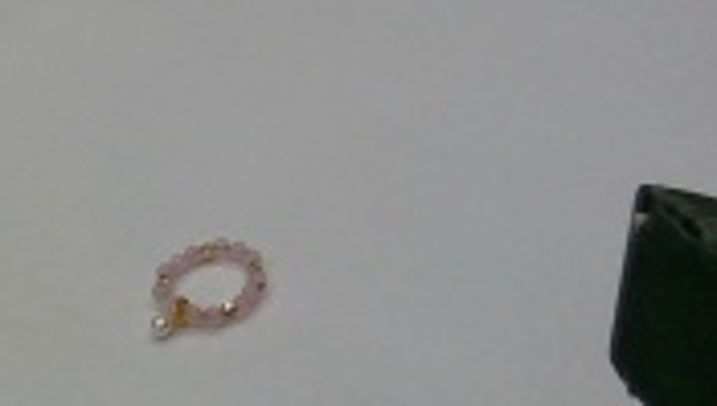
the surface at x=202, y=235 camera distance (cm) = 22
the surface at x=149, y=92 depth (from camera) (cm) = 28
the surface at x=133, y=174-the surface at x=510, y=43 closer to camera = surface at x=133, y=174
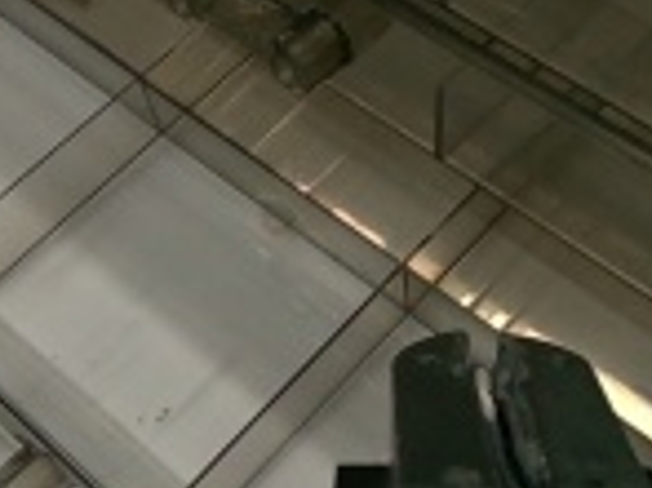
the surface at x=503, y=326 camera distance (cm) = 18
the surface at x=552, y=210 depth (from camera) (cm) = 14
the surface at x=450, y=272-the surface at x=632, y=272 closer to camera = surface at x=632, y=272
